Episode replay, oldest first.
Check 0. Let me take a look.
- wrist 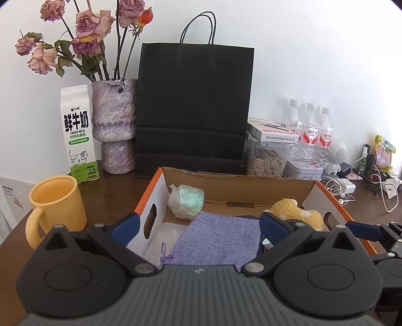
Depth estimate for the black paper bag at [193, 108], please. The black paper bag at [193, 108] sits about 0.399 metres away.
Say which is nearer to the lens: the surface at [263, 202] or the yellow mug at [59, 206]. The closer one is the yellow mug at [59, 206].
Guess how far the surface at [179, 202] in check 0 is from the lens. Approximately 0.293 metres.
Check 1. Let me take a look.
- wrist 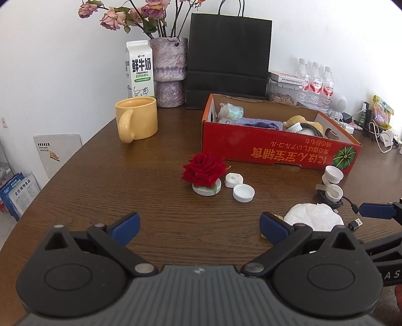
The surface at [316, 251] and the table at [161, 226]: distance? 0.180 metres or so.
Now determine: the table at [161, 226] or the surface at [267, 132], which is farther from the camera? It's the surface at [267, 132].
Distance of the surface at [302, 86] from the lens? It's roughly 0.525 metres from the lens.
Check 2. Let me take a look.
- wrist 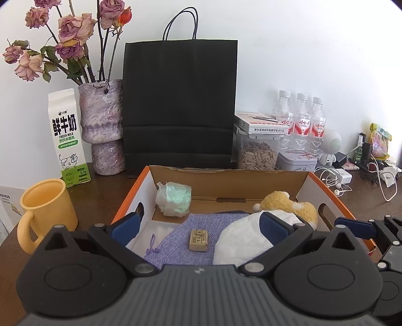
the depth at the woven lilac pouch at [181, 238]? 0.219 metres from the camera.
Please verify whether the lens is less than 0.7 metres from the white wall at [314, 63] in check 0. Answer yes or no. yes
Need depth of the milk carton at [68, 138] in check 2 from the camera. I'd say 0.352 metres.
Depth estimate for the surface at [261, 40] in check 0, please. Its depth is about 0.419 metres.
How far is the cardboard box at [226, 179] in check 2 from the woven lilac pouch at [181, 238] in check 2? ~0.164 metres
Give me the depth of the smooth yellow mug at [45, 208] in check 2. 0.204 metres or so.
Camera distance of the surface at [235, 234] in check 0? About 0.242 metres.
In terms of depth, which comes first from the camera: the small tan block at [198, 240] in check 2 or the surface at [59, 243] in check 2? The surface at [59, 243] in check 2 is the nearer one.
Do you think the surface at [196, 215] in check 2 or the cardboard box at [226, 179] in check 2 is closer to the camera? Looks like the surface at [196, 215] in check 2.
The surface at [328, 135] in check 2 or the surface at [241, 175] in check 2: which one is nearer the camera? Closer: the surface at [241, 175] in check 2
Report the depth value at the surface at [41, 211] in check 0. I'd estimate 0.194 metres.
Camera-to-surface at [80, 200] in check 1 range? Close to 0.234 metres.
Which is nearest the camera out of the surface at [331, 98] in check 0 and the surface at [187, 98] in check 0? The nearer one is the surface at [187, 98] in check 0.
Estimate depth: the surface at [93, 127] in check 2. 0.383 metres from the camera.
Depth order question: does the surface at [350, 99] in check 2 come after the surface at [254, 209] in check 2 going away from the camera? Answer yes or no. yes
